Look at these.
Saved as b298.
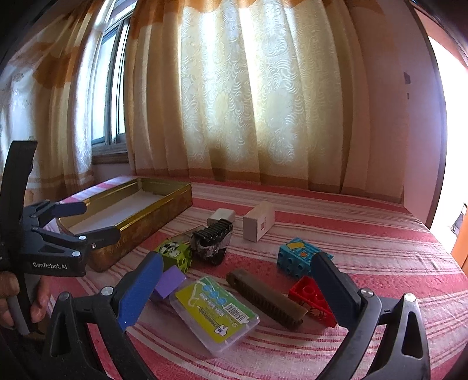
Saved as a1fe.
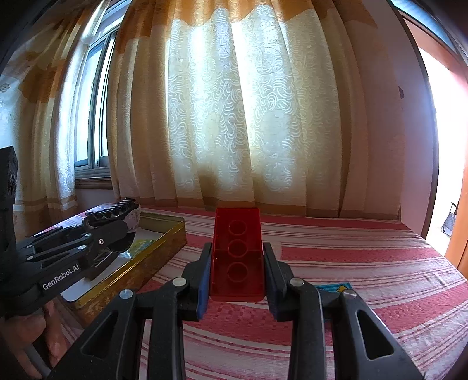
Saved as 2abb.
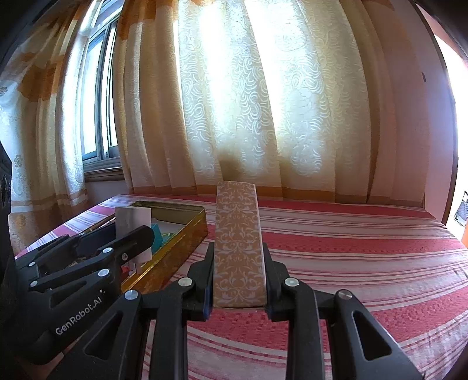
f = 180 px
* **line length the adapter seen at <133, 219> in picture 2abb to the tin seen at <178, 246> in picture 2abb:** 0.12 m
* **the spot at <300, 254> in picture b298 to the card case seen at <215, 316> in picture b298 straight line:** 0.12 m
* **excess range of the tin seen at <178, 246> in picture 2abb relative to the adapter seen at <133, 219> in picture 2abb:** 0.11 m
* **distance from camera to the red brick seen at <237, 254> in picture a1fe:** 0.11 m
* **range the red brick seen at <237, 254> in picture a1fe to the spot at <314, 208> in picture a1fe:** 0.45 m
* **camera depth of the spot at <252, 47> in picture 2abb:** 0.32 m
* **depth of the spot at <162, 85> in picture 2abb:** 0.41 m
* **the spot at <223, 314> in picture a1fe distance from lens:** 0.19 m
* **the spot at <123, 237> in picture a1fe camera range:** 0.15 m
